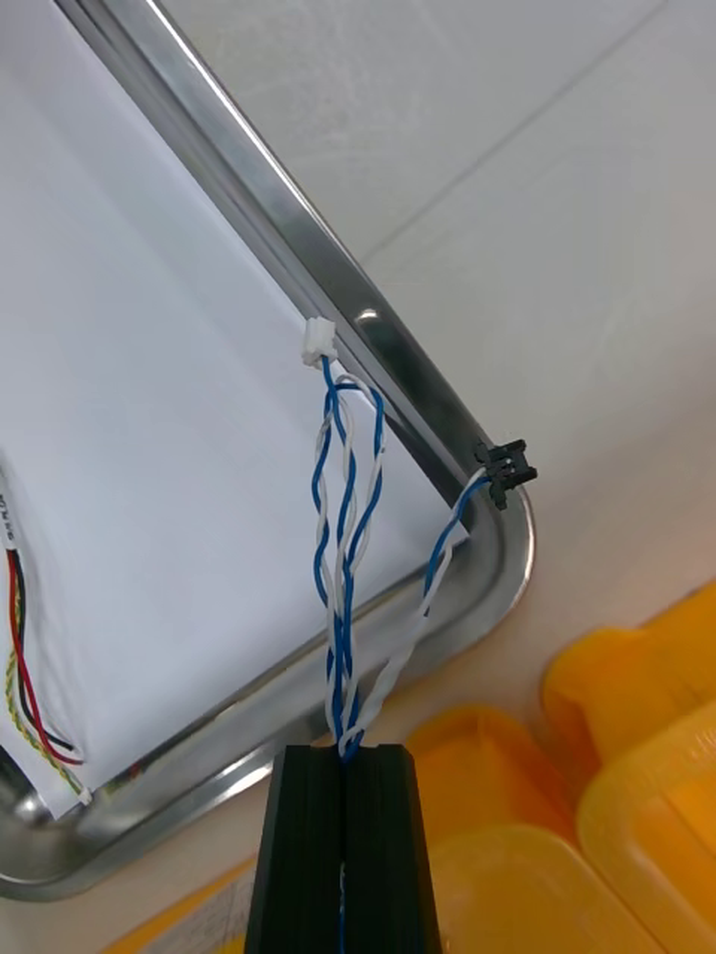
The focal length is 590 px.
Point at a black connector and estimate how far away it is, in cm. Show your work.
Position in the image: (506, 468)
Edge pixels: (488, 477), (525, 462)
Size in the image = sqrt((525 - 488)**2 + (477 - 462)**2) = 40 px
Real size ~ 1.2 cm
Depth = focal length * real size / size in the image = 590 * 1.2 / 40 = 17.7 cm
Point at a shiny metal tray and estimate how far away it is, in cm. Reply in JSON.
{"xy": [242, 740], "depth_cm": 20.8}
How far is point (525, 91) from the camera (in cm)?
17.6
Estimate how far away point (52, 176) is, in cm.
18.9
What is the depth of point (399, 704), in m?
0.229
